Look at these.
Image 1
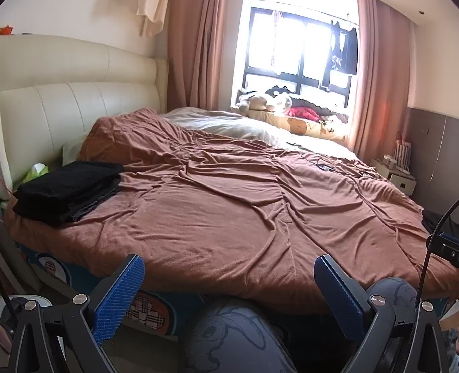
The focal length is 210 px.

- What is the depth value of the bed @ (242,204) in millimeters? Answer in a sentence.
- Seen from the camera, the bed @ (242,204) lies at a depth of 566 mm.
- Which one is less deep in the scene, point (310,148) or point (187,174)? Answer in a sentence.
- Between point (187,174) and point (310,148), the nearer to the camera turns out to be point (187,174).
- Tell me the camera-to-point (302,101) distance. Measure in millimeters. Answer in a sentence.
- Point (302,101) has a depth from the camera of 1927 mm.
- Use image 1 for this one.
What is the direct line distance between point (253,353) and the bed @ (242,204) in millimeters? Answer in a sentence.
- The distance of point (253,353) from the bed @ (242,204) is about 404 mm.
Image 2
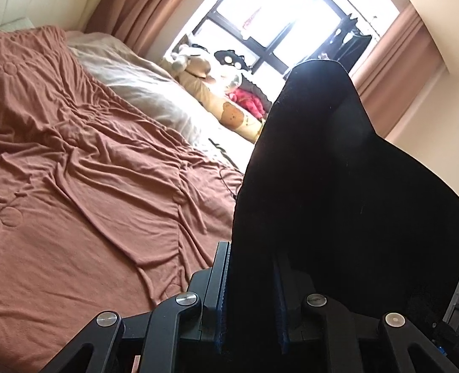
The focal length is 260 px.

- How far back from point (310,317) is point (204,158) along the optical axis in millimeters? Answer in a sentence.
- From the camera, point (204,158) is more distant than point (310,317) by 1064 mm.
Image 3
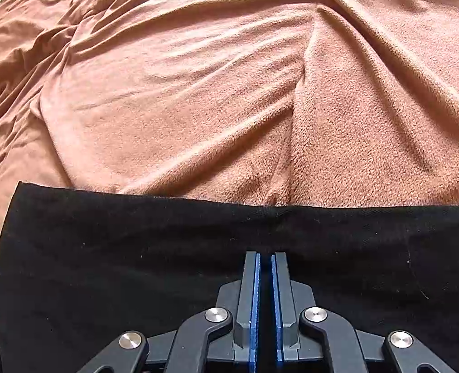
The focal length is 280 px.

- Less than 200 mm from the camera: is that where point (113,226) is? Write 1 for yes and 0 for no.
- 1
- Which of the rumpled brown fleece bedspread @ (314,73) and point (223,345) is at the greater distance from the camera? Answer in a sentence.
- Ranking the rumpled brown fleece bedspread @ (314,73) and point (223,345) by depth, the farther comes out as the rumpled brown fleece bedspread @ (314,73).
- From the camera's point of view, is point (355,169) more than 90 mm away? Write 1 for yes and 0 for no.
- 1
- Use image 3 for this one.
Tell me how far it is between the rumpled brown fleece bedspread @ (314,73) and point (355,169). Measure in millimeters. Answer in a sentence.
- As the crow flies, the rumpled brown fleece bedspread @ (314,73) to point (355,169) is 71 mm.
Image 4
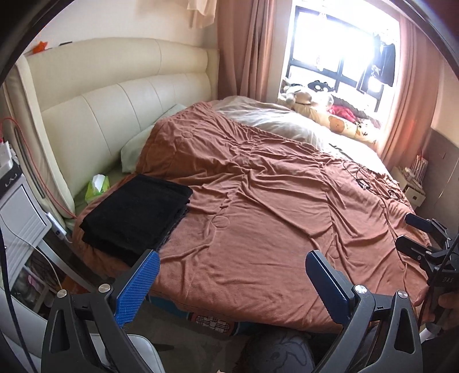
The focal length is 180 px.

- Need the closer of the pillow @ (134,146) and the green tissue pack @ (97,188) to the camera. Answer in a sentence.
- For the pillow @ (134,146) versus the green tissue pack @ (97,188), closer to the camera is the green tissue pack.
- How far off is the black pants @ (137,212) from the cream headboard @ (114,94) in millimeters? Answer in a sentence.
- The cream headboard @ (114,94) and the black pants @ (137,212) are 585 mm apart.
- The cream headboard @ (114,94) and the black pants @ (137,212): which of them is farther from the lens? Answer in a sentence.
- Of the two, the cream headboard @ (114,94) and the black pants @ (137,212), the farther is the cream headboard.
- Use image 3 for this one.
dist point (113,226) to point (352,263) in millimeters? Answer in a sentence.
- The real-world distance between point (113,226) and point (352,263) is approximately 137 mm.
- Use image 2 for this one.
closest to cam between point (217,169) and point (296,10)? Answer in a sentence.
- Measured from the camera, the closer of point (217,169) and point (296,10) is point (217,169).
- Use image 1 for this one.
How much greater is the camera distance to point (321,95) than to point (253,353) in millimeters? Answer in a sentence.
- From the viewpoint, point (321,95) is farther than point (253,353) by approximately 1822 mm.
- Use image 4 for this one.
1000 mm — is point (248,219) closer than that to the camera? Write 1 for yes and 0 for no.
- 1
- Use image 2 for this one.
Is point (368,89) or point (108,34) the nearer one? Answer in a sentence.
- Between point (368,89) and point (108,34), the lens is nearest to point (108,34).
